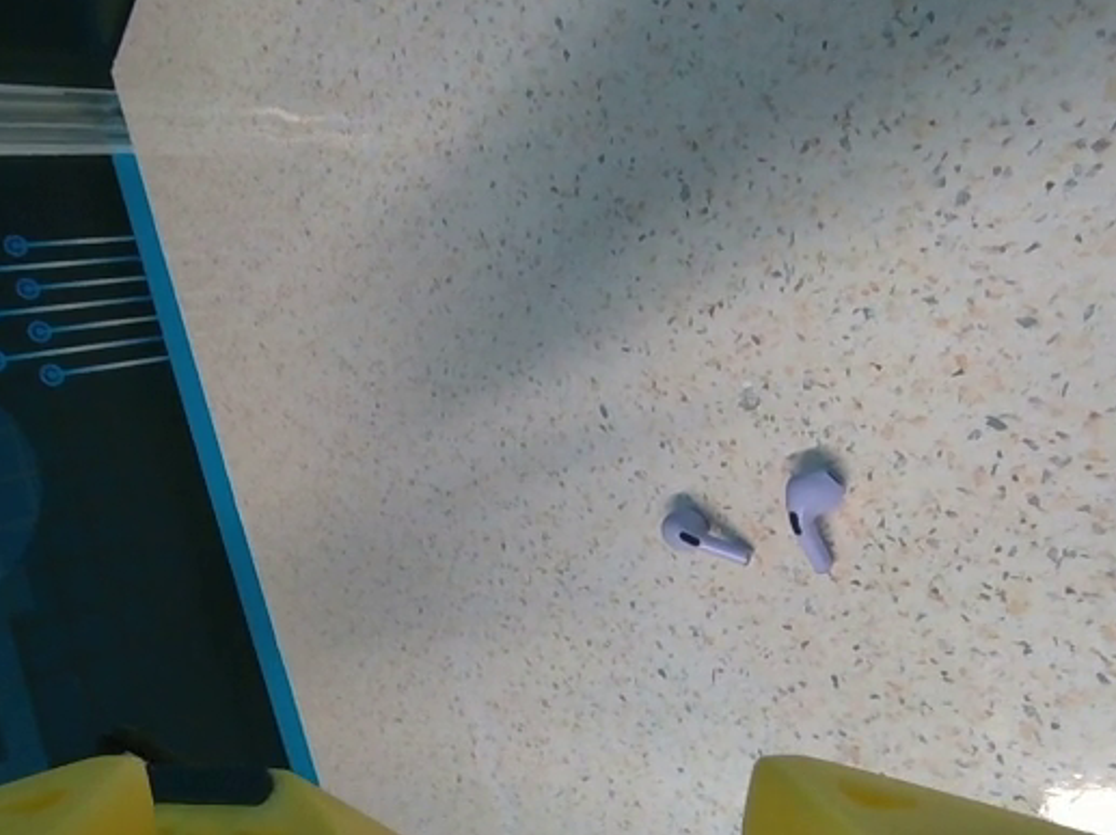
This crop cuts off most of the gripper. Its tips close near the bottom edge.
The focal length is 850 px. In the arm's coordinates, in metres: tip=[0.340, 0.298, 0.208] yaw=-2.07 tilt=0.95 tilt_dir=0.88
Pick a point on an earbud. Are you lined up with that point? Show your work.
Earbud: pixel (812, 493)
Where the gripper would land if it went straight down: (447, 799)
Gap right in the image ≈ -0.066 m, after correcting for the viewing angle (in raw pixels, the point is right of the landing spot)
Gap up in the image ≈ -0.019 m, after correcting for the viewing angle (in raw pixels, the point is above the landing spot)
Image right, in the arm's axes = (cos(yaw), sin(yaw)) = (cos(-2.07), sin(-2.07)) = (-0.479, -0.878)
Image up, in the arm's axes = (-sin(yaw), cos(yaw)) = (0.878, -0.479)
Move = gap right × image right + gap up × image up = -0.066 × (-0.479, -0.878) + (-0.019) × (0.878, -0.479) = (0.015, 0.067) m
Target = tip + move = (0.340, 0.298) + (0.015, 0.067) = (0.355, 0.365) m
Length of the move = √(0.015² + 0.067²) = 0.069 m
Lined up (within 0.02 m)? 0.069 ≥ 0.02, so no
